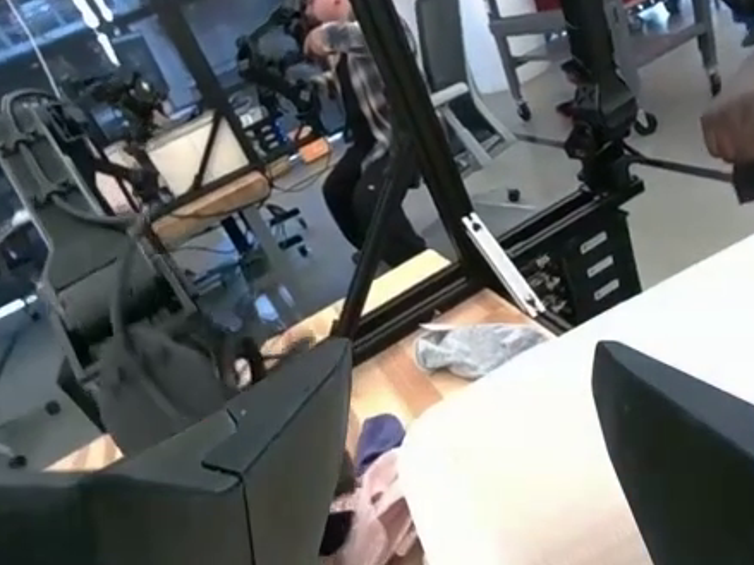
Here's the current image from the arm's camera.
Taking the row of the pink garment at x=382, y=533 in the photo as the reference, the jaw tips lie above it.
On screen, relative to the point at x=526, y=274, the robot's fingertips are lower.
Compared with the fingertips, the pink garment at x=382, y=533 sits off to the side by 1.7 in left.
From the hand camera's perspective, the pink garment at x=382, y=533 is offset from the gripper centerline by 11.3 in down.
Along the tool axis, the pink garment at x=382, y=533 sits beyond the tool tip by 9.3 in.
